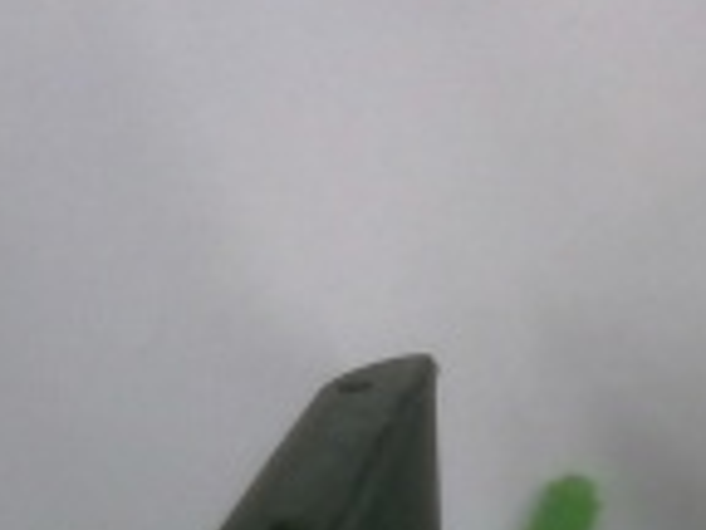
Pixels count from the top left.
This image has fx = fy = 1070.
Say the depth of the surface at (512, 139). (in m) about 0.139 m
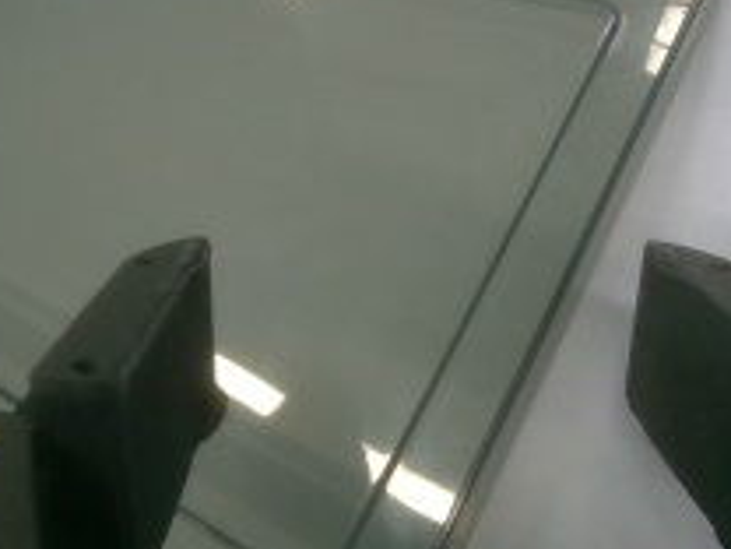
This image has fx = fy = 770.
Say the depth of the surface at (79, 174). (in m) about 0.168 m
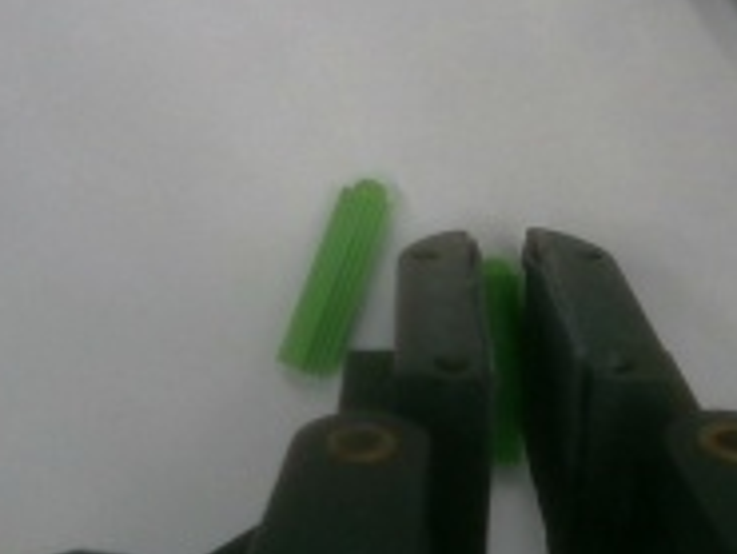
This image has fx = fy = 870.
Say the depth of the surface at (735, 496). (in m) about 0.059 m
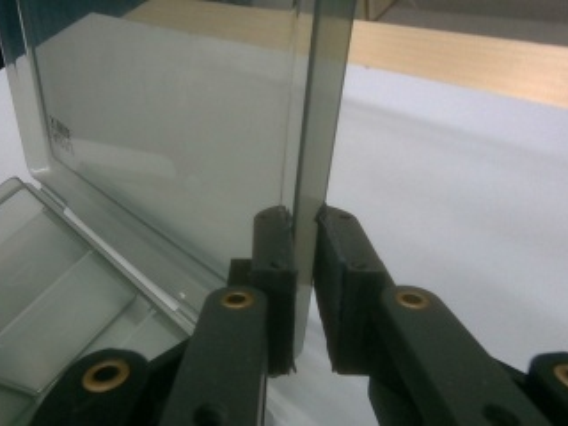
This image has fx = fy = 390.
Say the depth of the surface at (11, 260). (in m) about 0.182 m
